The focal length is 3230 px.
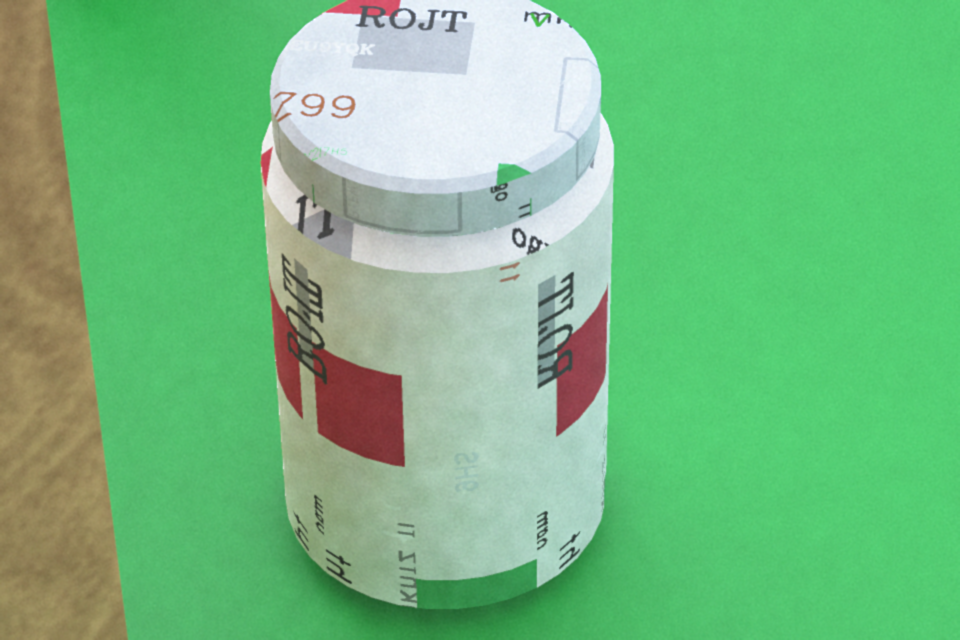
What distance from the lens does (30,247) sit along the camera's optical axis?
0.47 m

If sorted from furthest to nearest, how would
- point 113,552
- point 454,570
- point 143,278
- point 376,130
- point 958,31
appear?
1. point 958,31
2. point 143,278
3. point 454,570
4. point 376,130
5. point 113,552

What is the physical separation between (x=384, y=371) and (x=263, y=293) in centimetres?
13.4

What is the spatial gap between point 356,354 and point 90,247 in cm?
16.0

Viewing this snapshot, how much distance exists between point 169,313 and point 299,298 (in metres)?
0.13

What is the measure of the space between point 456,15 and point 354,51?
2.3 cm

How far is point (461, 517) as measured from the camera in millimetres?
678

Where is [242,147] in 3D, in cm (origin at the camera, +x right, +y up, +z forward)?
(-6.0, 4.4, 81.9)

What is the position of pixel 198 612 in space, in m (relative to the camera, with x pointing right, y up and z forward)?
(-0.061, -0.064, 0.706)

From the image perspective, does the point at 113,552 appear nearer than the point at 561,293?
Yes

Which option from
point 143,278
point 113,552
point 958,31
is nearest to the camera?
point 113,552

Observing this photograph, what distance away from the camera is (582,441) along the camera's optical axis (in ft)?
2.25

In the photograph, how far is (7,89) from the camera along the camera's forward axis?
17.72 inches

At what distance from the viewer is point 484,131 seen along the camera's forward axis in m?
0.63

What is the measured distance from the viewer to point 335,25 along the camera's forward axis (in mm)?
654

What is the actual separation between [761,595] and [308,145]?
0.511 feet

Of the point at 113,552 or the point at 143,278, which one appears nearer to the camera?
the point at 113,552

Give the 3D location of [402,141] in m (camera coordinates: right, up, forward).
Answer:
(-0.015, 0.035, 0.628)

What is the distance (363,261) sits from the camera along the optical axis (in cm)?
63.2

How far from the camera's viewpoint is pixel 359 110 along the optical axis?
24.99 inches

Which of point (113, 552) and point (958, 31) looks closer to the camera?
point (113, 552)

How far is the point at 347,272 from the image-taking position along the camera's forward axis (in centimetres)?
63.6

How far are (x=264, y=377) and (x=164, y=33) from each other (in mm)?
134
